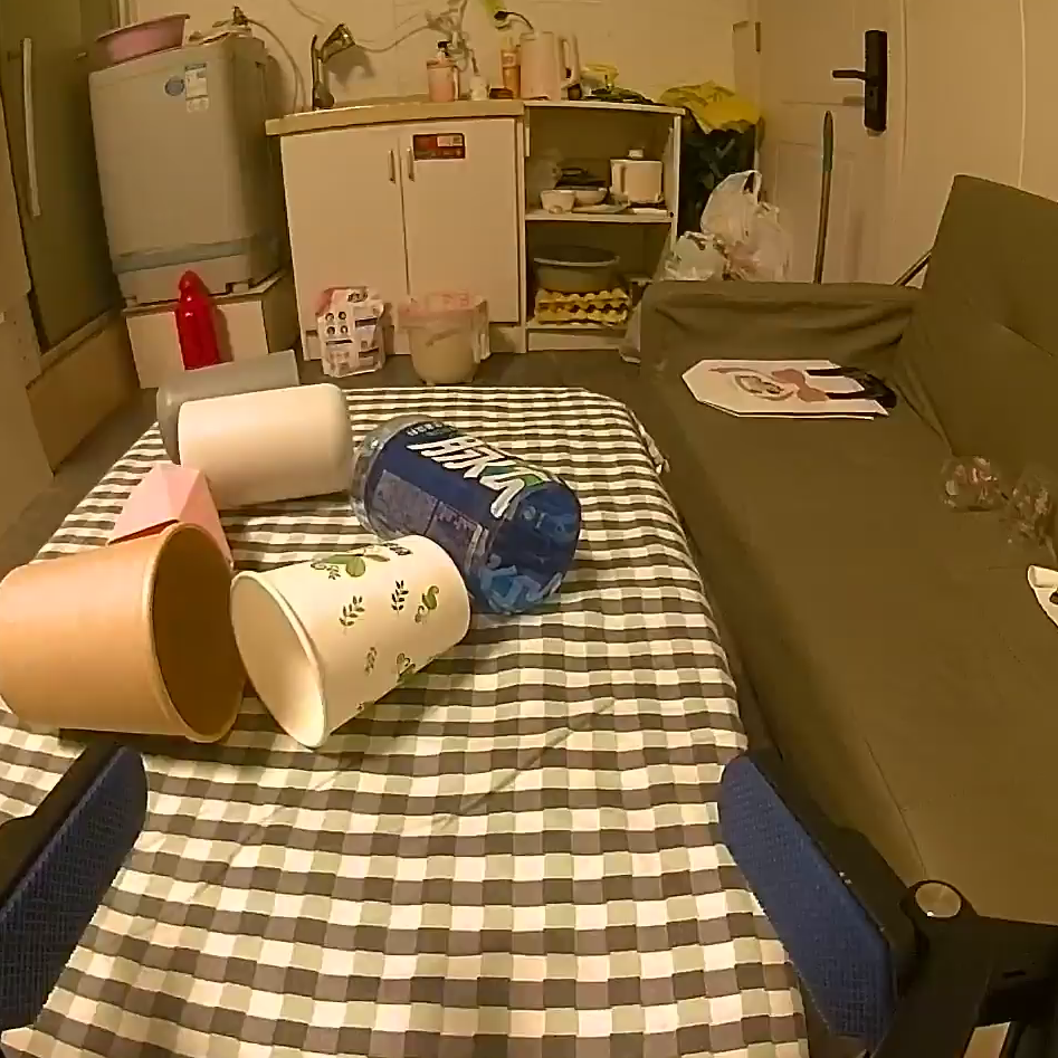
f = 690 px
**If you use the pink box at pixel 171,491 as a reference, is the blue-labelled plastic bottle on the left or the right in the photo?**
Right

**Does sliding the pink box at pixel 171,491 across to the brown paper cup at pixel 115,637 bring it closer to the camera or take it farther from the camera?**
Closer

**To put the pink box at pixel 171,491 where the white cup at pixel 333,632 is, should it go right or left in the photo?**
Right

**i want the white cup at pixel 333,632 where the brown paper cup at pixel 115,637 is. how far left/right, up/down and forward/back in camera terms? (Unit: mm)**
75mm to the left, 1mm down, 19mm back

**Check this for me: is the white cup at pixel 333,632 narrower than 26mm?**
No

